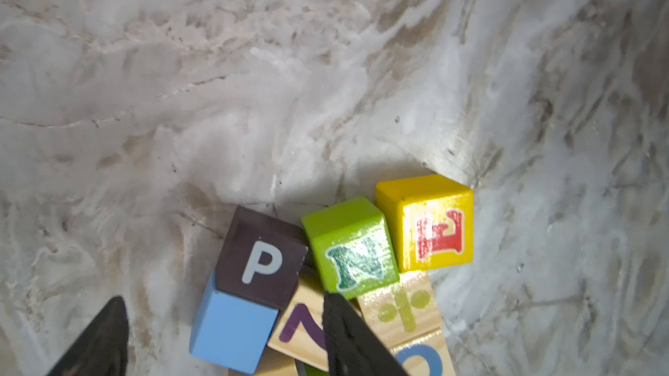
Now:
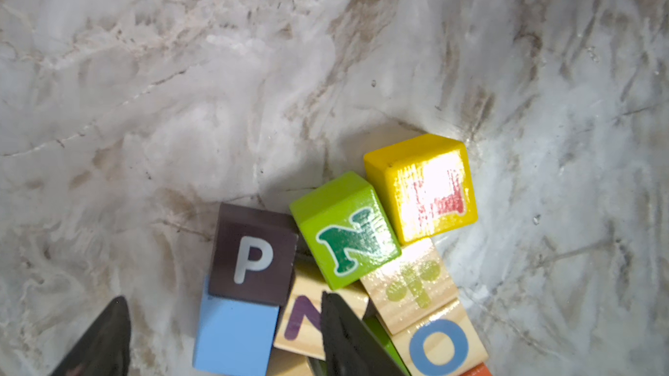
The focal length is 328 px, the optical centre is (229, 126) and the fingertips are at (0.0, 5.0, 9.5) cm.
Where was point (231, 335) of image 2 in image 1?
[230, 328]
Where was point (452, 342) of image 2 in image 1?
[428, 366]
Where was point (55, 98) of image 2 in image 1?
[97, 80]
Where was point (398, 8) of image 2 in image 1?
[431, 54]
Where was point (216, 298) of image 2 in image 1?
[221, 293]
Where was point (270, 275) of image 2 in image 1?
[276, 280]
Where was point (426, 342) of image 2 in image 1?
[406, 362]
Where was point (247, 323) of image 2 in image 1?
[246, 320]
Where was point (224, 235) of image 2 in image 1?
[240, 236]
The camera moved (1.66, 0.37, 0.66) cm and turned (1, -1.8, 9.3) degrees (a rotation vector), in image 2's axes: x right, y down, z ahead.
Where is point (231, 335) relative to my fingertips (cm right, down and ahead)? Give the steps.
Same point in image 1: (230, 328)
Lens distortion: small
With the camera's turn undone = (230, 328) rotated by (-1, 1.8, -9.3) degrees = (274, 333)
Parallax in x = 274 - 231 = 43 px
Pixels from centre = 274 - 229 = 45 px
Depth = (focal length * move right - pixels from centre * move ahead) / parallax = (328 * 1.66 - 45 * 0.66) / 43 = (544.48 - 29.7) / 43 = 514.78 / 43 = 12.0 cm
Right of the camera: about 0.1 cm
Down from the camera: about 7.1 cm
Offset = (right, down, depth) - fingertips = (0.1, 7.1, 12.0) - (0.0, 5.0, 9.5) = (0.1, 2.1, 2.5) cm
Between the fingers? no
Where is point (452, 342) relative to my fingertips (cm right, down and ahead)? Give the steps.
Same point in image 1: (428, 366)
Lens distortion: small
With the camera's turn undone = (428, 366) rotated by (-1, 1.8, -9.3) degrees = (483, 343)
Parallax in x = 483 - 452 = 31 px
Pixels from centre = 483 - 229 = 254 px
Depth = (focal length * move right - pixels from centre * move ahead) / parallax = (328 * 1.66 - 254 * 0.66) / 31 = (544.48 - 167.64) / 31 = 376.84 / 31 = 12.2 cm
Right of the camera: about 8.4 cm
Down from the camera: about 7.6 cm
Offset = (right, down, depth) - fingertips = (8.4, 7.6, 12.2) - (0.0, 5.0, 9.5) = (8.4, 2.6, 2.7) cm
Between the fingers? no
